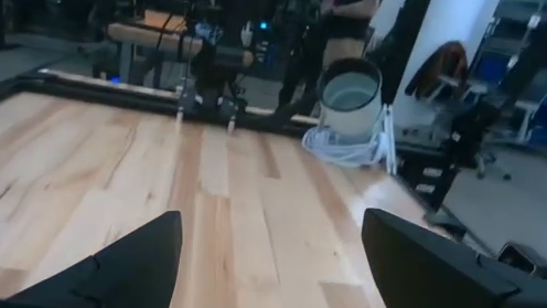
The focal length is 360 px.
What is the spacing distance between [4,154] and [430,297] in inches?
20.79

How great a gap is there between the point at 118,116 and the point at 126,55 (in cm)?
150.7

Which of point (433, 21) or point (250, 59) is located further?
point (433, 21)

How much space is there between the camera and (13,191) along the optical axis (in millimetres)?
374

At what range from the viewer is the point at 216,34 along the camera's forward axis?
2.166ft

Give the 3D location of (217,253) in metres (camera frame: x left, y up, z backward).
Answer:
(0.059, -0.104, -0.369)

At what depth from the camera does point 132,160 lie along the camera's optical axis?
0.509 meters

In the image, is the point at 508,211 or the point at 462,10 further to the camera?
the point at 462,10

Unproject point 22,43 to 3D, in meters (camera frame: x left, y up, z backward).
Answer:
(2.995, 1.319, -4.034)

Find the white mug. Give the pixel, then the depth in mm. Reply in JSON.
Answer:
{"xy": [351, 101], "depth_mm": 691}

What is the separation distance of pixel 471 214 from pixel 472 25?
3.393 m

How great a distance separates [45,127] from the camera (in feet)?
1.764

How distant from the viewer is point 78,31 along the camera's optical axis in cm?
402.9

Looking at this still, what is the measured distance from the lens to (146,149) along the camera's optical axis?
1.821 ft

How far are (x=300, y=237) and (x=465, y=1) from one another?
5730mm

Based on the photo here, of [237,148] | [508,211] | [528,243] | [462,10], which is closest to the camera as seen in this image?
[237,148]

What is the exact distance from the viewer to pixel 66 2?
3.875 metres

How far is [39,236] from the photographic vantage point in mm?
322
